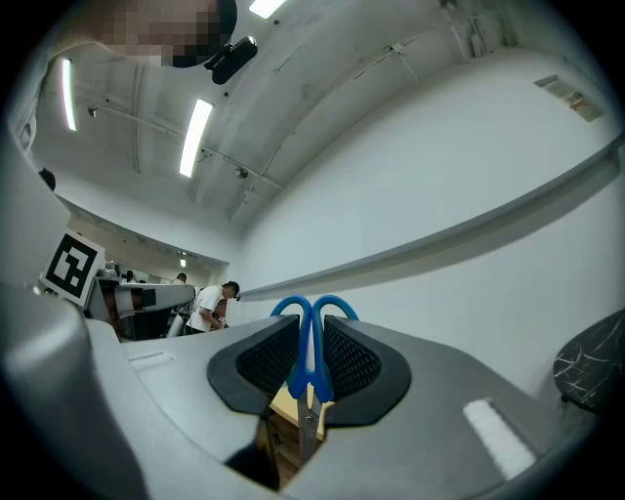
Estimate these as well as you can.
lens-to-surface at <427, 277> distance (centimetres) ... 69
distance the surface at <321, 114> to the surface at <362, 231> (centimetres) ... 142
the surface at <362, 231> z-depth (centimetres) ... 92
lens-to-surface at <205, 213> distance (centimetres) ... 266
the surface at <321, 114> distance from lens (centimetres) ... 130
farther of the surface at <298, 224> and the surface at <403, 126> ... surface at <298, 224>
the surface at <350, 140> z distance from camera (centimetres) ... 135
